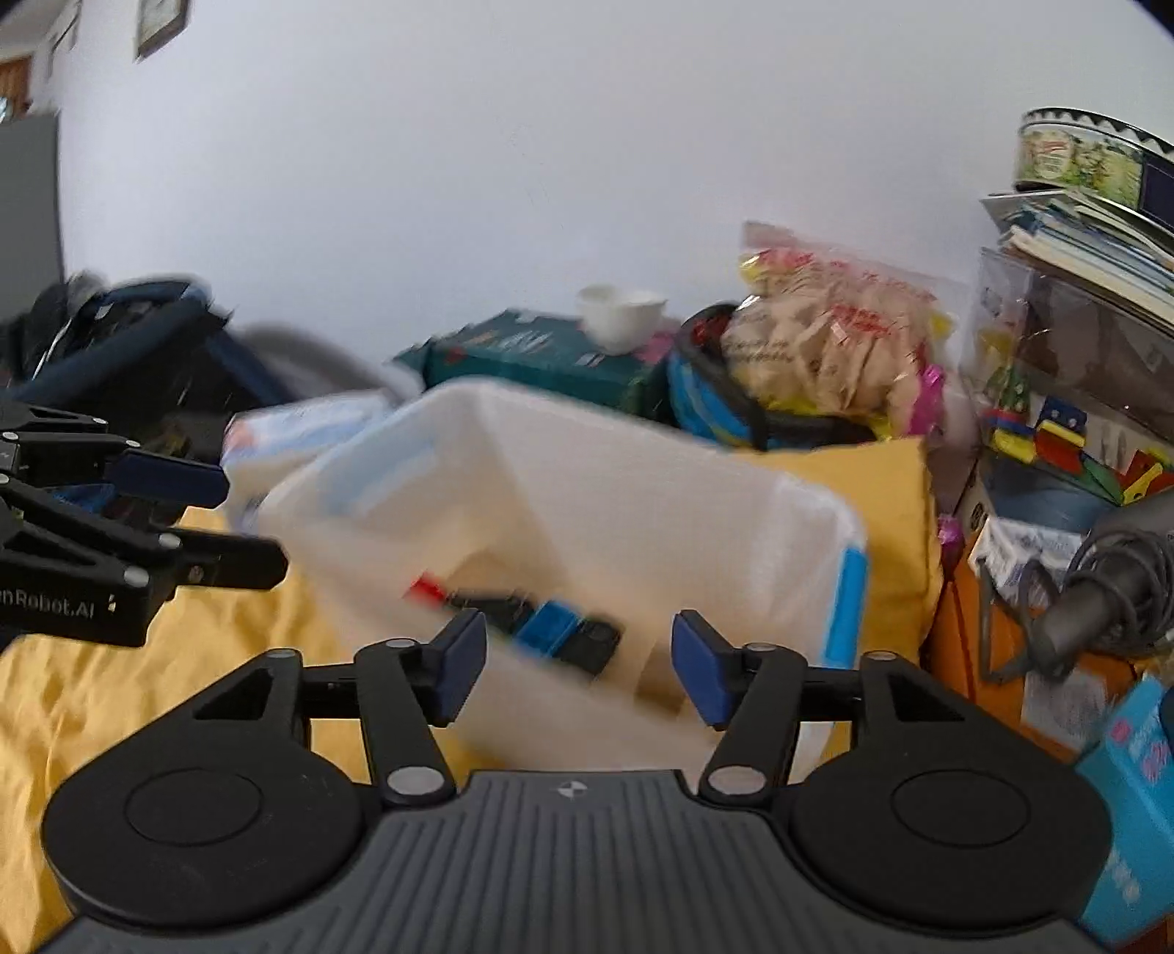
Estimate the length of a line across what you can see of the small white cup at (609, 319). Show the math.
Physical size ≈ 9.3 cm
Endpoints: (579, 314), (660, 328)
Size in the image = sqrt((660 - 579)^2 + (328 - 314)^2) = 82 px
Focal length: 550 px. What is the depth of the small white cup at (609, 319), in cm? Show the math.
Distance = focal length * physical size / size in the image = 550 * 9.3 / 82 = 62.4 cm
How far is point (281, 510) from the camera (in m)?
0.24
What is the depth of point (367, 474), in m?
0.30
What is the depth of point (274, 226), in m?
0.86
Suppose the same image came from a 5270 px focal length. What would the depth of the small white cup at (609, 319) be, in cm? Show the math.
Distance = focal length * physical size / size in the image = 5270 * 9.3 / 82 = 597.7 cm
